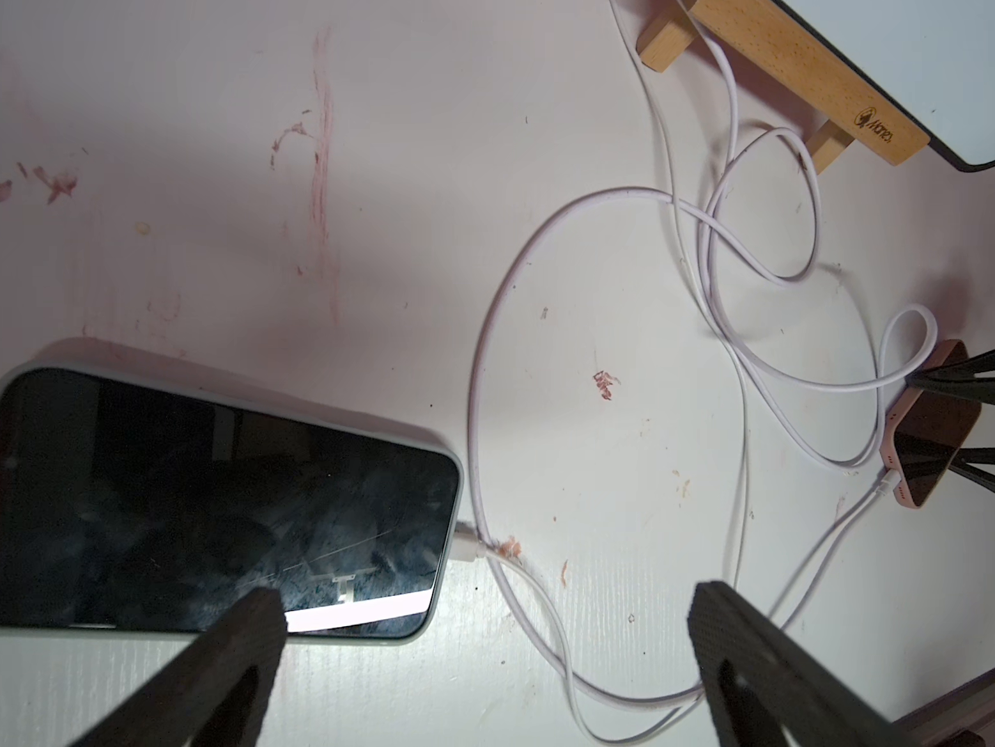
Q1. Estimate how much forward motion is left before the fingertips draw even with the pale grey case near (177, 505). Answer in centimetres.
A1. 4.3

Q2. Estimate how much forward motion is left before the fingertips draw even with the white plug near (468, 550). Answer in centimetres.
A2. 6.9

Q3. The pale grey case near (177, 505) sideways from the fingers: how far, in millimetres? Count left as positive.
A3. +101

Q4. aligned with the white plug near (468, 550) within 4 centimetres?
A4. No

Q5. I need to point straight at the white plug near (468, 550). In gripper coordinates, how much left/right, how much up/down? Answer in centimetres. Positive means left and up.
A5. +0.9, -6.5

